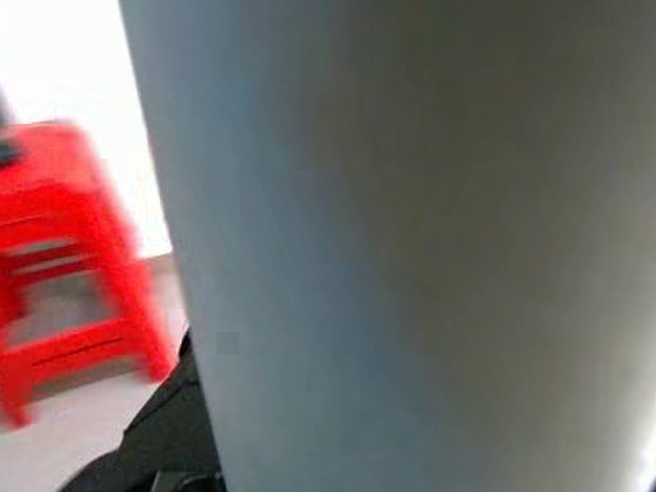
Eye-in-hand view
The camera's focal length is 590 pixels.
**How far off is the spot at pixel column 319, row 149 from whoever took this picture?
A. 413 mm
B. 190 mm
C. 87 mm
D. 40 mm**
D. 40 mm

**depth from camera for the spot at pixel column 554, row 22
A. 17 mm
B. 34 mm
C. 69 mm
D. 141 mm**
B. 34 mm

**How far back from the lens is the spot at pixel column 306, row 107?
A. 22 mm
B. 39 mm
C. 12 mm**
B. 39 mm

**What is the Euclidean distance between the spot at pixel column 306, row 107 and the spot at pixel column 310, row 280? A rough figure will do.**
14 mm.

